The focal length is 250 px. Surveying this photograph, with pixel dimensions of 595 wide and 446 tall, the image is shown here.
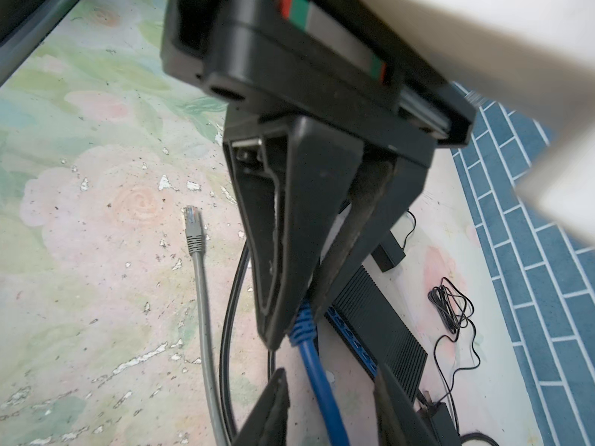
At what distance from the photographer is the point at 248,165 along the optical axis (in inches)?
4.09

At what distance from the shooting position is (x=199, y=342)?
214 mm

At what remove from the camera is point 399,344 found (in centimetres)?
26.6

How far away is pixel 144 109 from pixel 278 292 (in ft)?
0.908

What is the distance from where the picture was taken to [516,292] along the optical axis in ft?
1.503

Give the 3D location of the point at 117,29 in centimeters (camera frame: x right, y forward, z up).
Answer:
(-19.2, 31.4, 19.7)

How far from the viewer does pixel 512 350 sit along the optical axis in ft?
1.344

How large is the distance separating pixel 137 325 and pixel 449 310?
15.05 inches

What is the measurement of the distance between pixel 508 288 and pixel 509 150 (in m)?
0.300

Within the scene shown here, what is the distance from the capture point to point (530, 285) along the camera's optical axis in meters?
0.439

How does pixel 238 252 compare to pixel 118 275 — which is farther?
pixel 238 252

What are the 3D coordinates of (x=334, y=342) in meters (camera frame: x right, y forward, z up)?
(0.041, 0.266, -0.121)

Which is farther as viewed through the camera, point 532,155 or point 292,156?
point 532,155

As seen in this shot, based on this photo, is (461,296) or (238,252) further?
(461,296)

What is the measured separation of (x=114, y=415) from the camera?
0.177m

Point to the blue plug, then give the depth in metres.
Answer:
[304,323], 0.094 metres

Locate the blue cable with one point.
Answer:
[322,400]

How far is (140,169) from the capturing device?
0.841 ft

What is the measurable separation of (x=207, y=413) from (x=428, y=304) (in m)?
0.310
